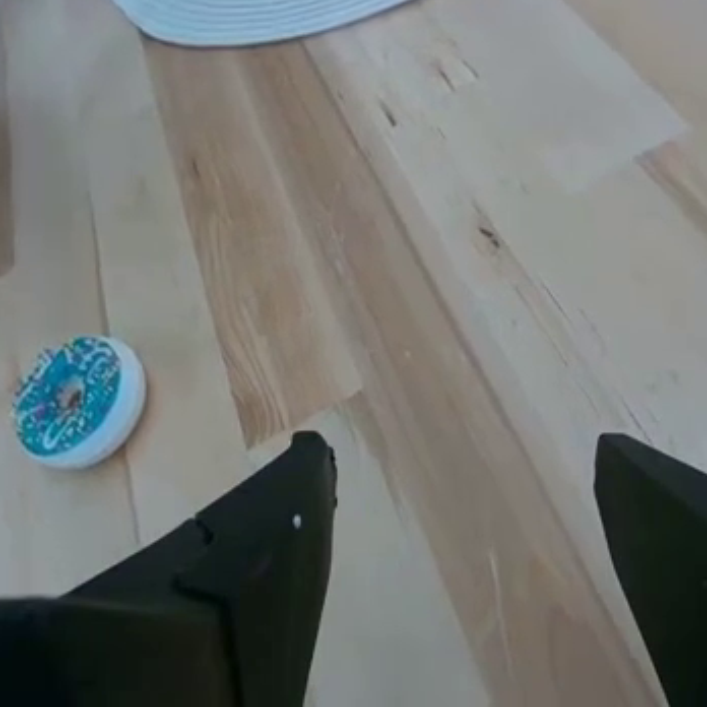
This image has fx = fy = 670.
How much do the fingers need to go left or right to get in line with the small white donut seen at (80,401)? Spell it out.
twelve centimetres to the left
